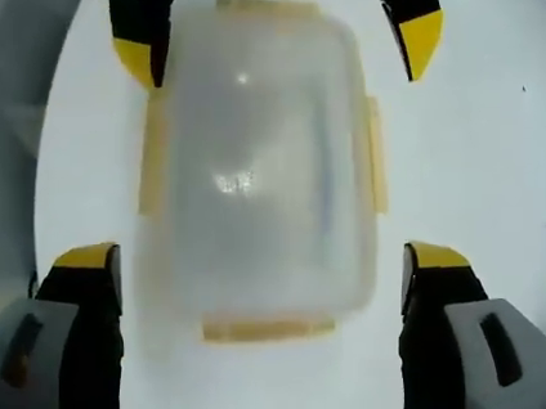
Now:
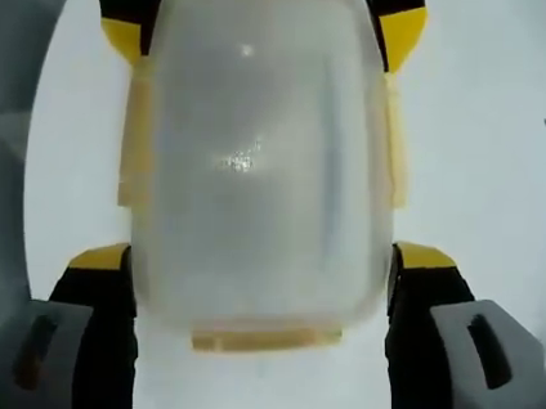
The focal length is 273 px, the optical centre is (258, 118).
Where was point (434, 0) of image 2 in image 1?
out of view
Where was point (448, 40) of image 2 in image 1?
hidden
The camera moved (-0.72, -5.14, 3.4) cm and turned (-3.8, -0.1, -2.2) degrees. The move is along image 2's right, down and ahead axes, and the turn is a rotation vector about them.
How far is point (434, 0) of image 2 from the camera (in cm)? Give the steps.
In image 1: out of view, so can't triangulate
Estimated depth ≈ 23.4 cm
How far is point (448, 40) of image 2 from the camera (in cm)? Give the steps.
In image 1: hidden, so can't triangulate
Estimated depth ≈ 22.2 cm
